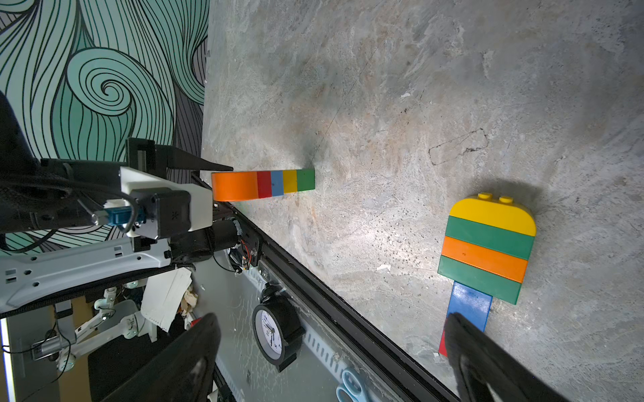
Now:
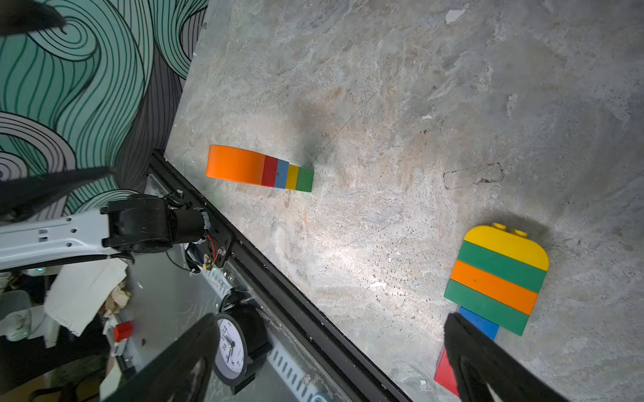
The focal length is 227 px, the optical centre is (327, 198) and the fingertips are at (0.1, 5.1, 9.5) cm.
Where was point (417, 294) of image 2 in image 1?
[419, 272]
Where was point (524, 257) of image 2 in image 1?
[509, 224]
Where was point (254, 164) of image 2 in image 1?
[249, 182]
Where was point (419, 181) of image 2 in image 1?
[406, 162]
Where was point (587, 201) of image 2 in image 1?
[582, 153]
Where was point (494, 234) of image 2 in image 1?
[477, 205]
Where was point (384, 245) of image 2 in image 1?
[384, 229]
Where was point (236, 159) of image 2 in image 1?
[232, 182]
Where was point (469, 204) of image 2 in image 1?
[457, 176]
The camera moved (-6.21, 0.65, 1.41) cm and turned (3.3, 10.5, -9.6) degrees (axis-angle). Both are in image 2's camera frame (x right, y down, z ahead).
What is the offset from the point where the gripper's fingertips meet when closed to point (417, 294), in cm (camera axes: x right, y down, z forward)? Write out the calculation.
Match in image 1: (419, 272)
Lens distortion: small
Corrected for the turn = (419, 272) rotated by (-3.3, -10.5, 9.6) degrees = (361, 293)
Disparity in x = 361 − 417 = -56 px
Pixels from centre = 361 − 327 = 34 px
Depth = (focal length × move right − pixels from centre × move ahead) / disparity = (227 × (-6.21) − 34 × 1.41) / (-56) = (-1409.67 − 47.94) / (-56) = -1457.61 / (-56) = 26.0 cm
Right of the camera ≈ 10.3 cm
Down from the camera ≈ 10.3 cm
From the fingertips = (right, down, depth) − fingertips = (10.3, 10.3, 26.0) − (0.1, 5.1, 9.5) = (10.2, 5.2, 16.5) cm
Would the fingertips close on that exact spot? no
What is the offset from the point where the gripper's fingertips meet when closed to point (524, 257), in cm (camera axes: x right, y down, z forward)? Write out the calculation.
Match in image 1: (509, 224)
Lens distortion: small
Corrected for the turn = (509, 224) rotated by (-3.3, -10.5, 9.6) degrees = (444, 257)
Disparity in x = 444 − 524 = -80 px
Pixels from centre = 444 − 327 = 117 px
Depth = (focal length × move right − pixels from centre × move ahead) / disparity = (227 × (-6.21) − 117 × 1.41) / (-80) = (-1409.67 − 164.97) / (-80) = -1574.64 / (-80) = 19.7 cm
Right of the camera ≈ 17.0 cm
Down from the camera ≈ 4.8 cm
From the fingertips = (right, down, depth) − fingertips = (17.0, 4.8, 19.7) − (0.1, 5.1, 9.5) = (16.9, -0.3, 10.2) cm
Would the fingertips close on that exact spot? no
